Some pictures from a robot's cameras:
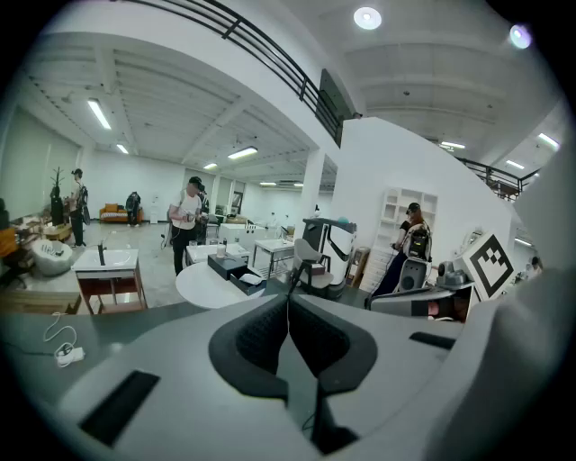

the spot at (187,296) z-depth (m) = 0.52
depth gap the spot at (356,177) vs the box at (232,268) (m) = 2.23
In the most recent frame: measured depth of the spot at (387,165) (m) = 2.52
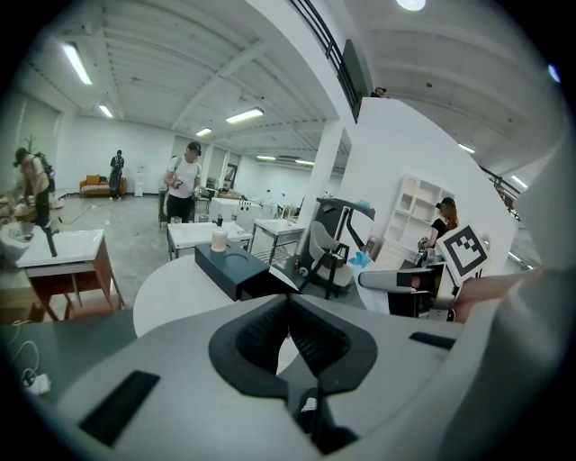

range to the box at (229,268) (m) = 0.40
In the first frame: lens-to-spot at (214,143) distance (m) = 3.43
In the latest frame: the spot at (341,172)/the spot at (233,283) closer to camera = spot at (233,283)
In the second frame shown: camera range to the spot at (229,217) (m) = 4.03
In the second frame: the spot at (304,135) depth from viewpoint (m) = 3.57
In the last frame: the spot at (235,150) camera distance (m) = 5.63
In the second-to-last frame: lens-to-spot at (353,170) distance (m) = 3.06
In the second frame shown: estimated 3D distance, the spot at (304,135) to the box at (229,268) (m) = 4.36
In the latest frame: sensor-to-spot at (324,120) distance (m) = 2.59
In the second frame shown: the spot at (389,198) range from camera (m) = 2.38
